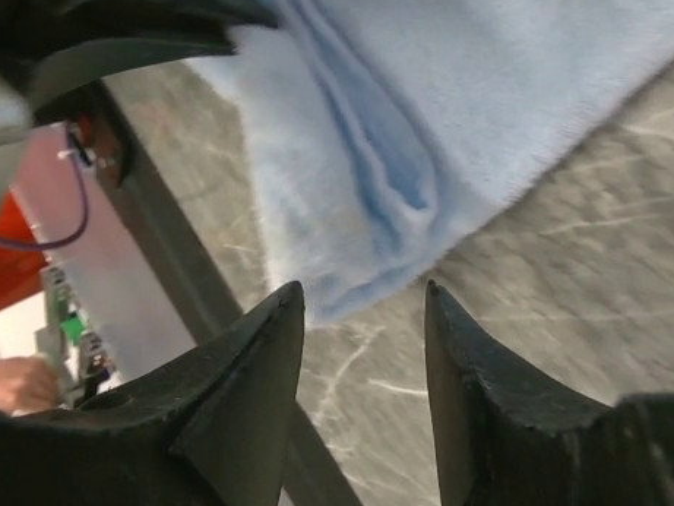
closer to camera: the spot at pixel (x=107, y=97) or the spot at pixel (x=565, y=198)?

the spot at pixel (x=565, y=198)

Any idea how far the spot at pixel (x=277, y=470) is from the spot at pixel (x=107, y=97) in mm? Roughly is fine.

451 millimeters

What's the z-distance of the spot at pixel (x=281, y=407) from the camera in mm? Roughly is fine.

119 millimeters

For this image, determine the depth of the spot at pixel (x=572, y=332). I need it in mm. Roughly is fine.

210 millimeters

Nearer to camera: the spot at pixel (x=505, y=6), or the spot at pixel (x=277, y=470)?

the spot at pixel (x=277, y=470)

